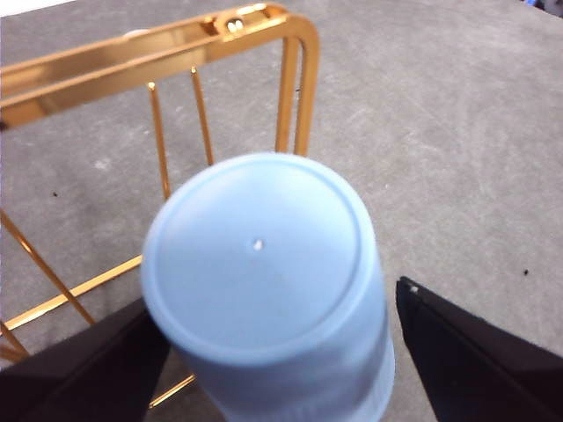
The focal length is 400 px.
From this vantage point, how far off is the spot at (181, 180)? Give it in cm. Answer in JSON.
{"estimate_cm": 30.6}
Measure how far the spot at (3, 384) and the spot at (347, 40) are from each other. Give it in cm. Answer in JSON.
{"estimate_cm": 45.8}
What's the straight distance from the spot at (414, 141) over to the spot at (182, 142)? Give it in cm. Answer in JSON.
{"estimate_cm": 19.8}
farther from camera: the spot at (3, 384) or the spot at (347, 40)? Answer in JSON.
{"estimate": "spot at (347, 40)"}
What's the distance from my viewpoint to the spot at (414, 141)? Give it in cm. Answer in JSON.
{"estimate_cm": 34.7}
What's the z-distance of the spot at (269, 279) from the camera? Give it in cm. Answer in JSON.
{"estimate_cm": 8.7}
